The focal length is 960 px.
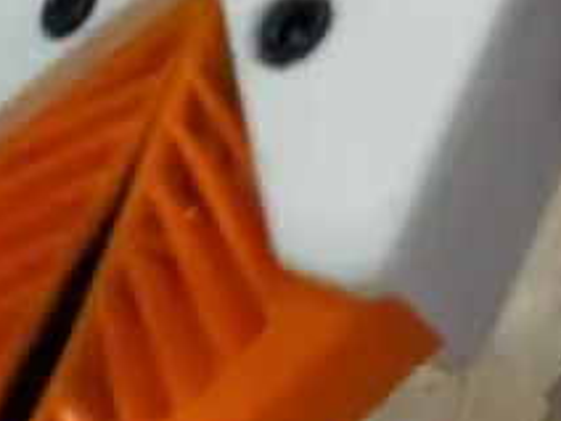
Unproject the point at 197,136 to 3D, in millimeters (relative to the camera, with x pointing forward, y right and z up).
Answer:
(145, -13, 11)

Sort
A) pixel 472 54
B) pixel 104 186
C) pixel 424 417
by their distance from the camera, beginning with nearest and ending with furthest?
pixel 472 54
pixel 104 186
pixel 424 417

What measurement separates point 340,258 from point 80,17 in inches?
2.74

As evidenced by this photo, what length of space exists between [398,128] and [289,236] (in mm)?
18

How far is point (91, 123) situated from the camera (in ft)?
0.520

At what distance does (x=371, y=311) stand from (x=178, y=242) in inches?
1.30

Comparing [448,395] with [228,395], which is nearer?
[228,395]

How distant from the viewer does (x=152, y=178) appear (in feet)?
0.472

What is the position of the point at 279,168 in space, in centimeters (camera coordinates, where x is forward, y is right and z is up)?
(12.5, 0.0, 0.5)

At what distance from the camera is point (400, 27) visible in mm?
125

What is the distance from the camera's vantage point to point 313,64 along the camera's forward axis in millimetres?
129

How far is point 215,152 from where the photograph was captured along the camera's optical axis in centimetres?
14.4

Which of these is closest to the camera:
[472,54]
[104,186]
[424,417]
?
[472,54]

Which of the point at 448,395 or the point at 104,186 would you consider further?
the point at 448,395

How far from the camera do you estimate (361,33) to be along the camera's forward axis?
0.128 meters

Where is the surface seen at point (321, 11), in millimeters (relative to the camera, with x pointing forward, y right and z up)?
(133, 5, 26)

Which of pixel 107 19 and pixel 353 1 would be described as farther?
pixel 107 19

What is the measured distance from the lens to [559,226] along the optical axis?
66.7 cm

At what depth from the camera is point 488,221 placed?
0.132m

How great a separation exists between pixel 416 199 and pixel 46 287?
0.065 meters

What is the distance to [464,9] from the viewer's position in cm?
12.3
